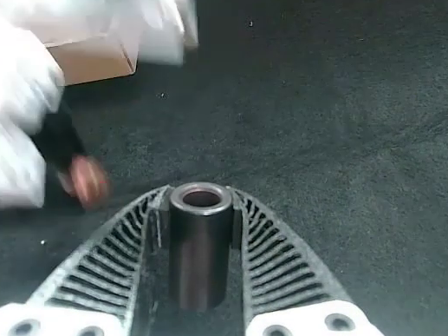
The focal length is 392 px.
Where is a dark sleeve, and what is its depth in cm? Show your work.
Location: (200, 240)
Edge pixels: (201, 182), (201, 311)
Apparent size = 311 − 182 = 129 px
Actual size ≈ 4.2 cm
Depth = focal length × actual size / apparent size = 392 × 4.2 / 129 = 12.8 cm
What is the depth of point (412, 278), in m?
0.180
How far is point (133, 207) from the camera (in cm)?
12.0
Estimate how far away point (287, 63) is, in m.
0.283
